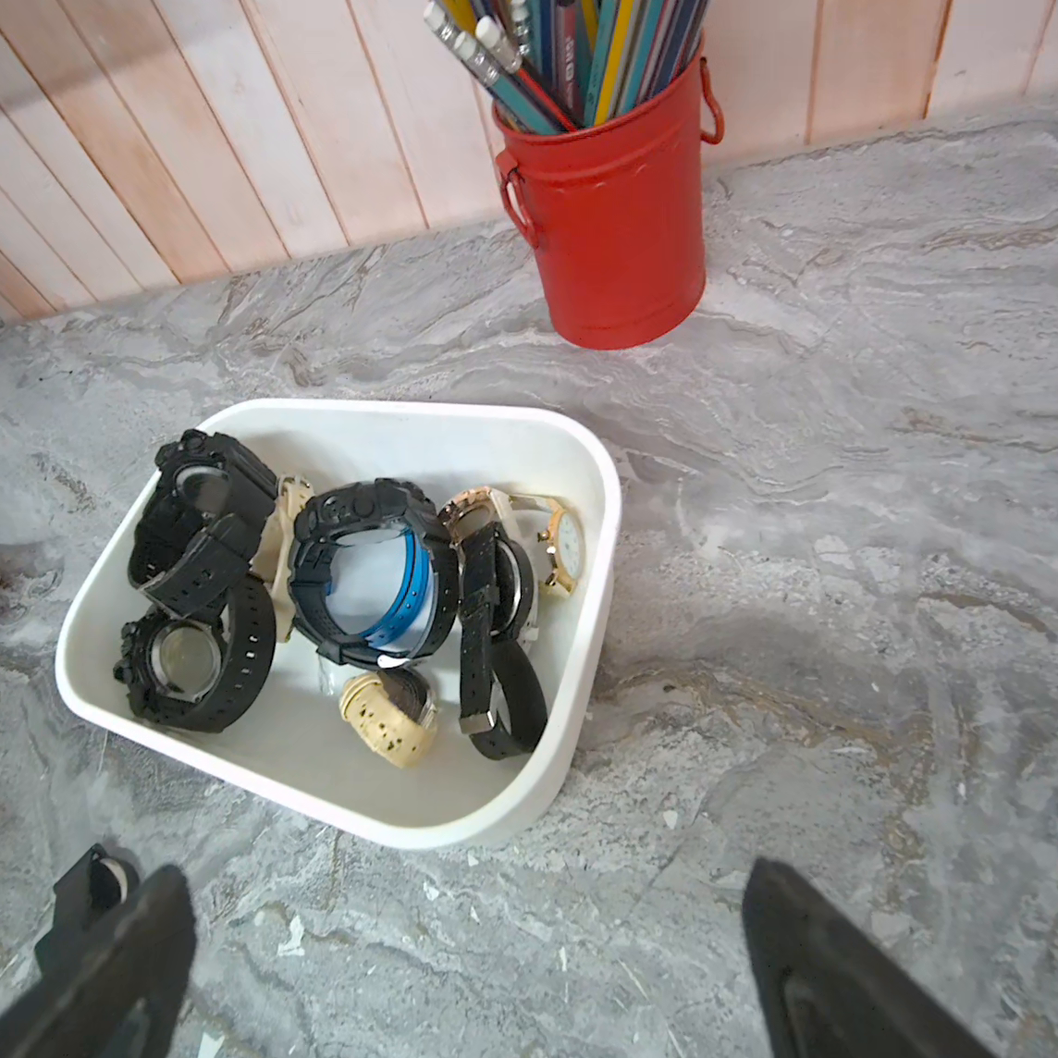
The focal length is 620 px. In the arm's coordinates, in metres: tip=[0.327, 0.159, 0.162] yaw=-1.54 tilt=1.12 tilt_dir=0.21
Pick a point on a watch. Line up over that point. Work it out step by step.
Watch: at (213, 498)
Spot straight below the gripper: (631, 972)
Gap right in the image ≈ -0.166 m
Gap up in the image ≈ 0.179 m
Image right, in the arm's axes = (cos(yaw), sin(yaw)) = (cos(-1.54), sin(-1.54)) = (0.031, -1.000)
Image up, in the arm's axes = (-sin(yaw), cos(yaw)) = (1.000, 0.031)
Move = gap right * image right + gap up * image up = -0.166 * (0.031, -1.000) + 0.179 * (1.000, 0.031) = (0.174, 0.172) m
New position = tip + move = (0.327, 0.159) + (0.174, 0.172) = (0.501, 0.331) m
Distance to move = sqrt(0.174^2 + 0.172^2) = 0.245 m
Lined up before the move (within 0.02 m)? 0.245 >= 0.02, so no
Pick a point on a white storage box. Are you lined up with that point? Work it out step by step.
White storage box: at (527, 460)
Spot straight below the gripper: (631, 972)
Gap right in the image ≈ -0.014 m
Gap up in the image ≈ 0.180 m
Image right, in the arm's axes = (cos(yaw), sin(yaw)) = (cos(-1.54), sin(-1.54)) = (0.031, -1.000)
Image up, in the arm's axes = (-sin(yaw), cos(yaw)) = (1.000, 0.031)
Move = gap right * image right + gap up * image up = -0.014 * (0.031, -1.000) + 0.180 * (1.000, 0.031) = (0.180, 0.020) m
New position = tip + move = (0.327, 0.159) + (0.180, 0.020) = (0.507, 0.179) m
Distance to move = sqrt(0.180^2 + 0.020^2) = 0.181 m
Lined up (within 0.02 m)? 0.181 >= 0.02, so no
